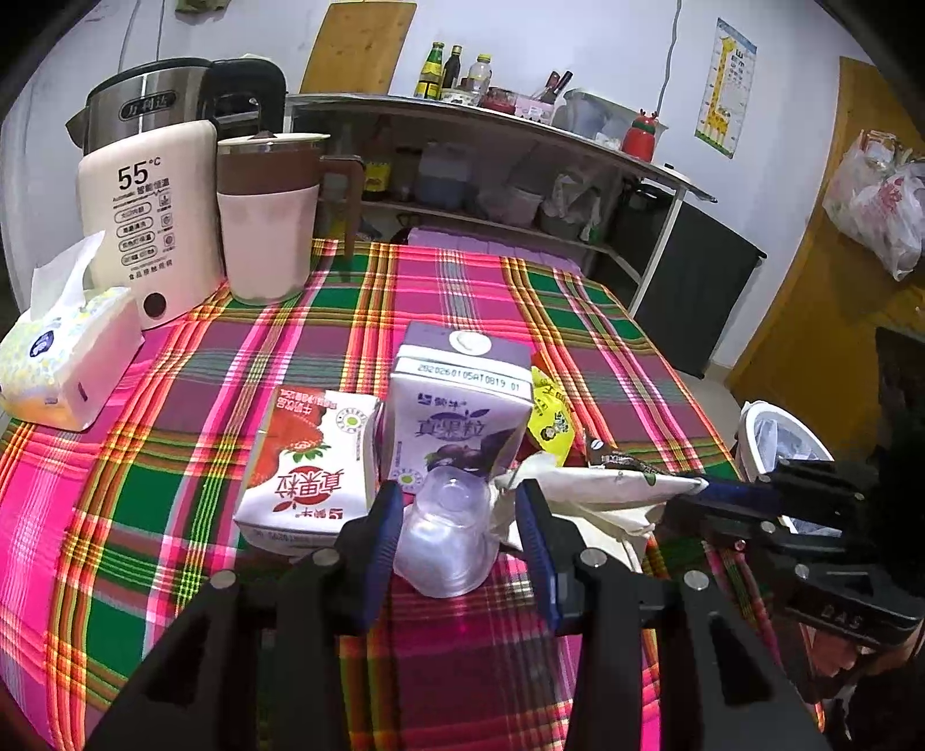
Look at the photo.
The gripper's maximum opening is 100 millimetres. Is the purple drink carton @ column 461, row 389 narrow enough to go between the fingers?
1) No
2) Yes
2
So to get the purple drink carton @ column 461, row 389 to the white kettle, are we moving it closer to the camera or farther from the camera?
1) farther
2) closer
1
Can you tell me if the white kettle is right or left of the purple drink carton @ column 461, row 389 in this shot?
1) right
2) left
2
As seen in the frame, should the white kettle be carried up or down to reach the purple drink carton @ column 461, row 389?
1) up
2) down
2
